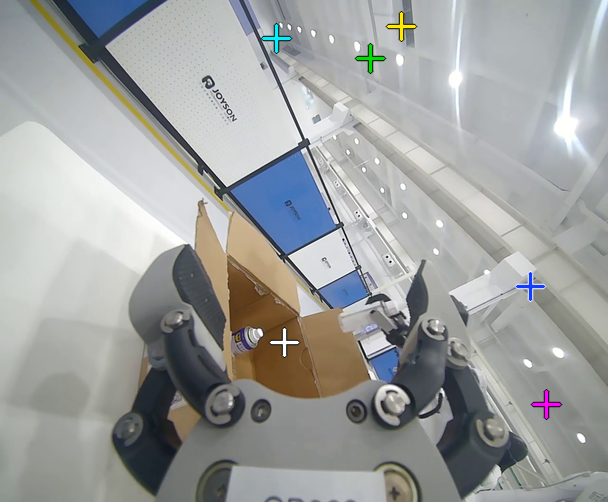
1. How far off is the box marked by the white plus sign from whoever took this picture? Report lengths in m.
The camera is 0.57 m from the box marked by the white plus sign.
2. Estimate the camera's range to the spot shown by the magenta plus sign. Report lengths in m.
Roughly 4.46 m.
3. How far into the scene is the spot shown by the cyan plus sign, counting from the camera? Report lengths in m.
7.71 m from the camera.
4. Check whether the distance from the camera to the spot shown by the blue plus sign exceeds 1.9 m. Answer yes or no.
yes
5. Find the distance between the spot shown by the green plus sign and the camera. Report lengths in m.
It's 5.65 m away.
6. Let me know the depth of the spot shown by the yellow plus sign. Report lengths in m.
Maybe 4.38 m.
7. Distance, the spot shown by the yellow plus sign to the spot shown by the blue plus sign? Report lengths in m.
I get 5.91 m.
